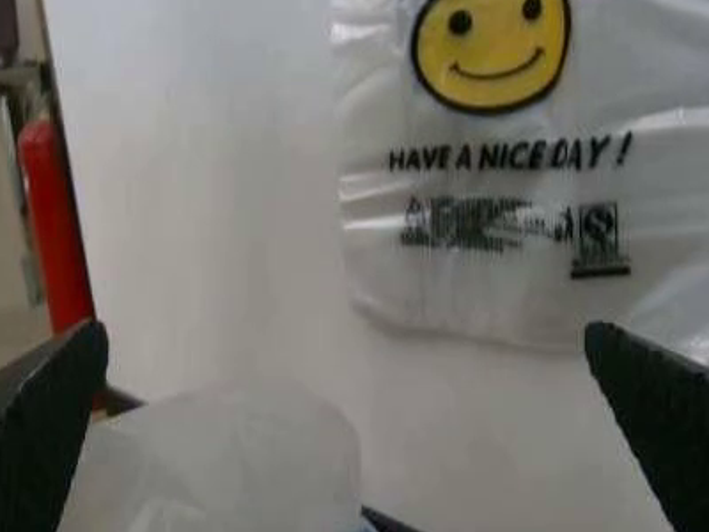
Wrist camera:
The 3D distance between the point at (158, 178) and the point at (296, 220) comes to 11 inches.
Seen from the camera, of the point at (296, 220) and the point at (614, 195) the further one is the point at (296, 220).
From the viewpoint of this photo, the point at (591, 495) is 19 inches away.
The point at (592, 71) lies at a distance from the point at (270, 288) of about 16 inches.
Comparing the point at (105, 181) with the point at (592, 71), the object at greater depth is the point at (105, 181).
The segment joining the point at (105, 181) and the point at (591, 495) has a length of 30 inches.
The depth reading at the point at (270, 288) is 27 inches.
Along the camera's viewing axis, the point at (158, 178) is 32 inches out.
